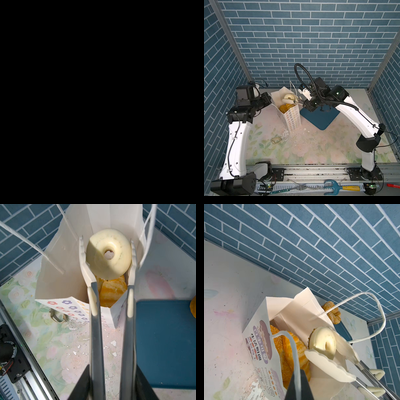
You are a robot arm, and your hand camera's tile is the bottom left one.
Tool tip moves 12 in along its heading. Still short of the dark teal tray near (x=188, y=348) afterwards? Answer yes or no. No.
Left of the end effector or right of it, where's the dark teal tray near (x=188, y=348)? right
